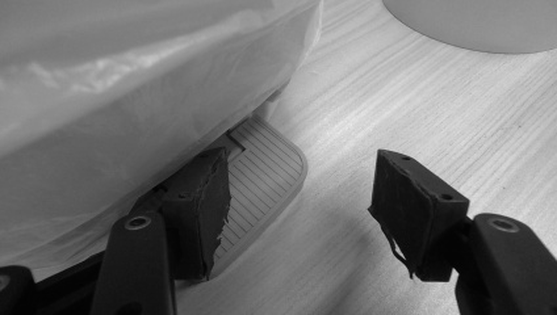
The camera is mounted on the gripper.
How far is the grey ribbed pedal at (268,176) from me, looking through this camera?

116 mm

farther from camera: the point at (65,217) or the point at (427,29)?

the point at (427,29)

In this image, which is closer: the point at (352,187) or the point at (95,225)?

the point at (95,225)

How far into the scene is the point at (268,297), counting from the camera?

100 mm

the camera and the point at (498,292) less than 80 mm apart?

yes

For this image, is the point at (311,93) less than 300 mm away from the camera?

yes

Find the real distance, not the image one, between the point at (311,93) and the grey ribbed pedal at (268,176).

63 mm

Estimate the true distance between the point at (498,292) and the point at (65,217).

94 mm

